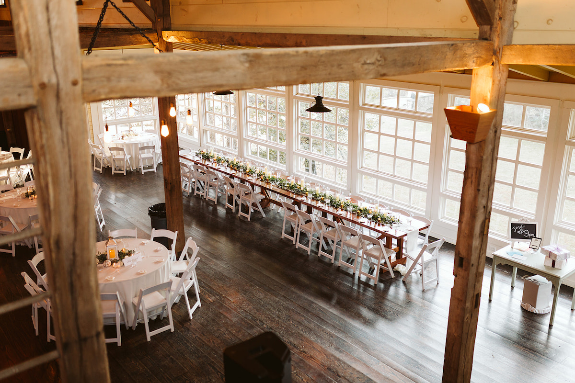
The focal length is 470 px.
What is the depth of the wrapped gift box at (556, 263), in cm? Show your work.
Endpoints: (544, 261), (565, 264)
Real size: about 28.1 cm
Size in pixels = sqrt((565 - 544)^2 + (264 - 261)^2) = 21 px
Depth = focal length * real size / size in pixels = 470 * 28.1 / 21 = 628.9 cm
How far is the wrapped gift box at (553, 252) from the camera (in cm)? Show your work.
Endpoints: (542, 246), (567, 258)
Real size: about 35.9 cm
Size in pixels = sqrt((567 - 542)^2 + (258 - 246)^2) = 28 px
Depth = focal length * real size / size in pixels = 470 * 35.9 / 28 = 602.6 cm
